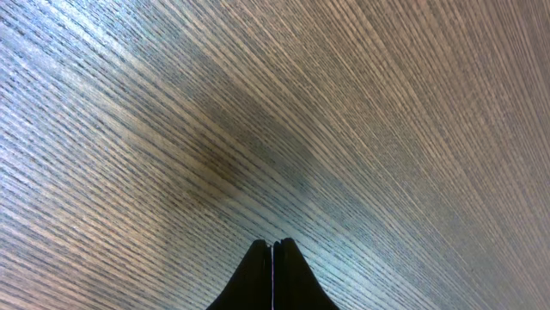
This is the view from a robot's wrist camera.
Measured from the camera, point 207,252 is 113 millimetres away.
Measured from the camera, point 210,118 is 100 millimetres away.
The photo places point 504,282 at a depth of 208 millimetres.
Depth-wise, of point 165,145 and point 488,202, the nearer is point 165,145.
